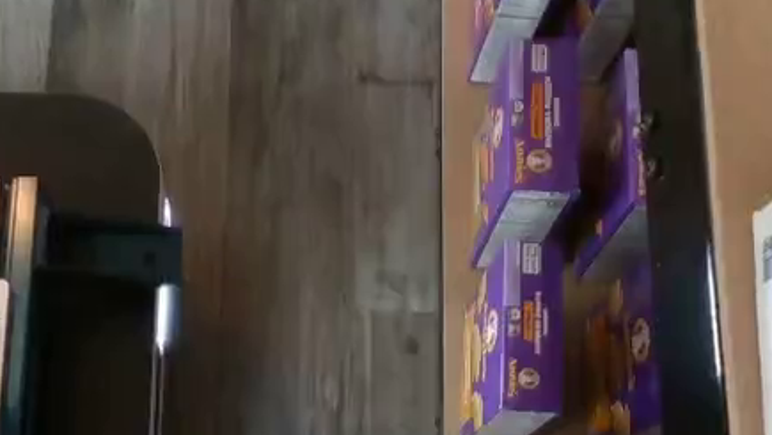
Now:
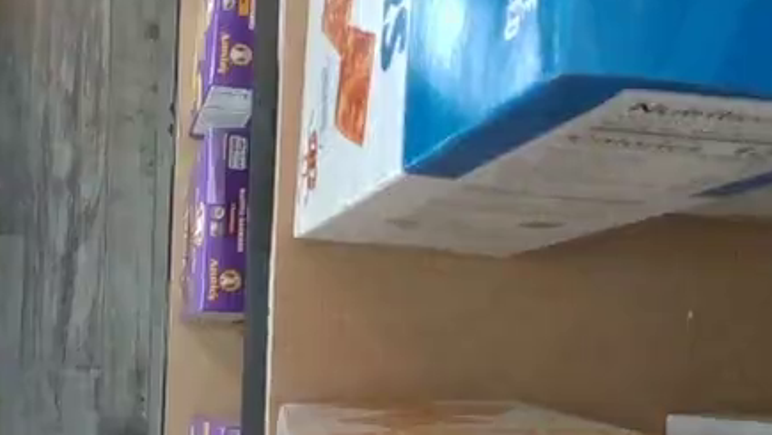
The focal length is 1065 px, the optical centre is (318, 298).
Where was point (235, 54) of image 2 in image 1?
[523, 378]
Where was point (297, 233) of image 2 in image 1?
out of view
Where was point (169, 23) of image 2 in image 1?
[429, 340]
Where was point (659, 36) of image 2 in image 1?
out of view
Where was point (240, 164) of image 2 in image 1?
out of view
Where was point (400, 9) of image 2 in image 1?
out of view
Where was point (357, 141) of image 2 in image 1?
out of view
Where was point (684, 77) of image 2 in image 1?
out of view
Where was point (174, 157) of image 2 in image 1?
out of view
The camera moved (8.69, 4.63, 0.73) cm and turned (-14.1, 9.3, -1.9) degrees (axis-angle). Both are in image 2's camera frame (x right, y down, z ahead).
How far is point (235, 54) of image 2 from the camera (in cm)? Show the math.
Match in image 1: (523, 378)
Lens distortion: small
With the camera's turn undone = (523, 378) rotated by (14.1, -9.3, 1.9) degrees = (350, 118)
Disparity in x = 350 - 235 = 115 px
Pixels from centre = 350 - 318 = 32 px
Depth = (focal length * move right - pixels from centre * move ahead) / disparity = (1065 * 8.69 - 32 * 0.73) / 115 = (9254.85 - 23.36) / 115 = 9231.49 / 115 = 80.3 cm
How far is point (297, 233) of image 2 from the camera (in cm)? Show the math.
Match in image 1: out of view, so can't triangulate
Depth by eye ~ 34.3 cm
